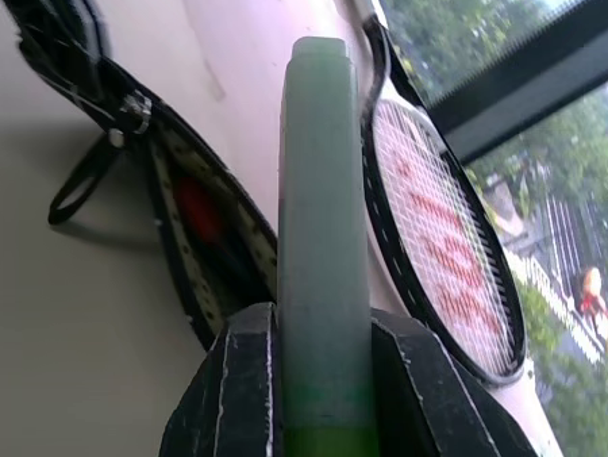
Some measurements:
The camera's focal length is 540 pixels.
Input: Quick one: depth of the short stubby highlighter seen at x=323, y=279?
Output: I'd say 9 cm.
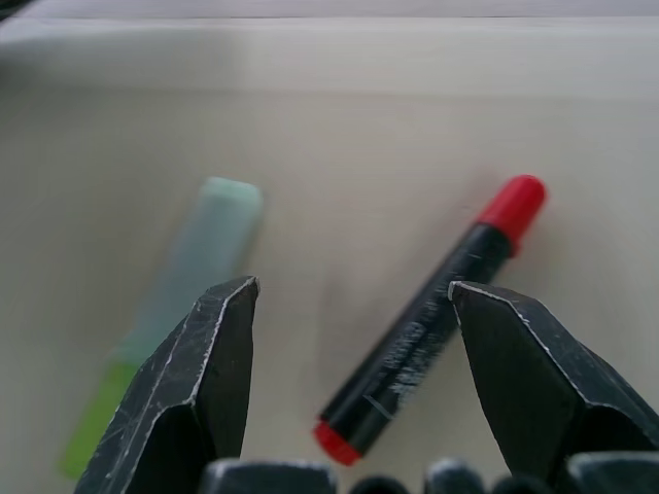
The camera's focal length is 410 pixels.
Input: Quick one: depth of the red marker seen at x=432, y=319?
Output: I'd say 13 cm.
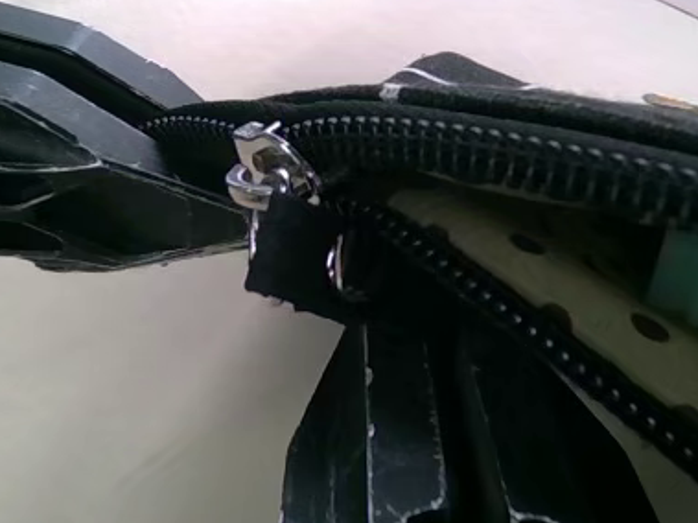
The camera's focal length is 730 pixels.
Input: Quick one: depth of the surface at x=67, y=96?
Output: I'd say 8 cm.
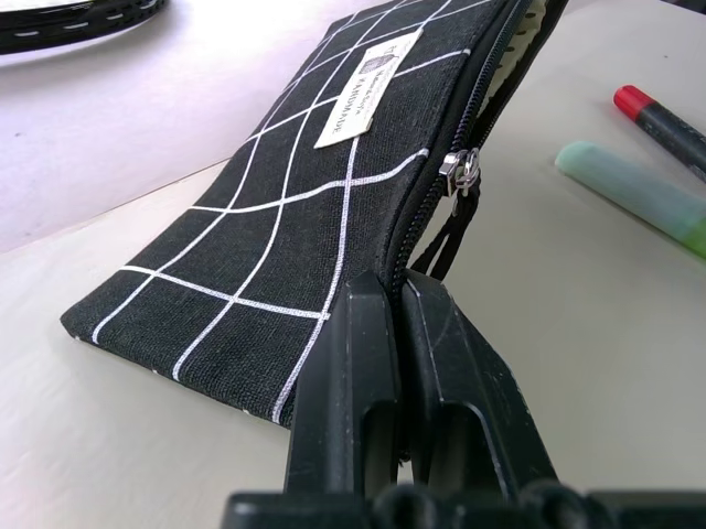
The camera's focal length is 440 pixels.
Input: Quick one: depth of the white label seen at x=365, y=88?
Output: I'd say 16 cm.
